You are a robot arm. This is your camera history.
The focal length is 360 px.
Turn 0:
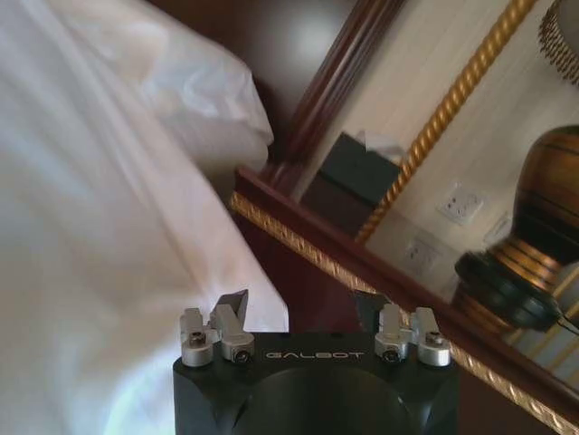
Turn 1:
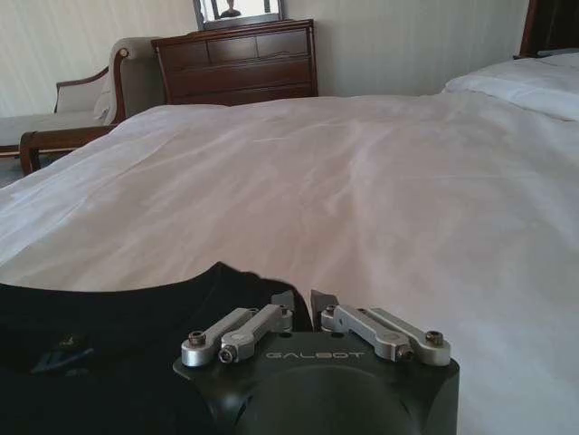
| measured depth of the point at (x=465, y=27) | 264.9 cm |
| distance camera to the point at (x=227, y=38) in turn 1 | 243.4 cm |
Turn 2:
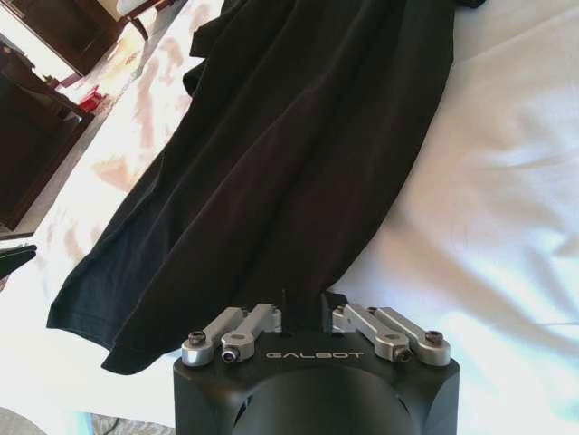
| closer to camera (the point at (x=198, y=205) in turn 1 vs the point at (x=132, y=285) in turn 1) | the point at (x=132, y=285) in turn 1 |
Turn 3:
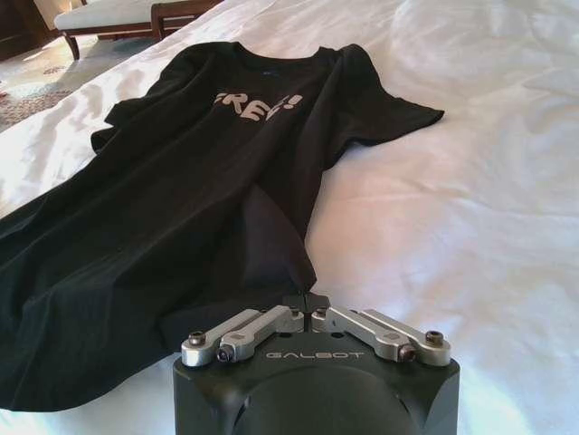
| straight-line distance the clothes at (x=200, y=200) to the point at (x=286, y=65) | 41.1 cm |
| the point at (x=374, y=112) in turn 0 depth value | 93.1 cm |
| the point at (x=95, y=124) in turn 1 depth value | 256.3 cm |
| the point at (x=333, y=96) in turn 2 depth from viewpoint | 30.3 cm |
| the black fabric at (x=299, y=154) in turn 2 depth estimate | 28.9 cm |
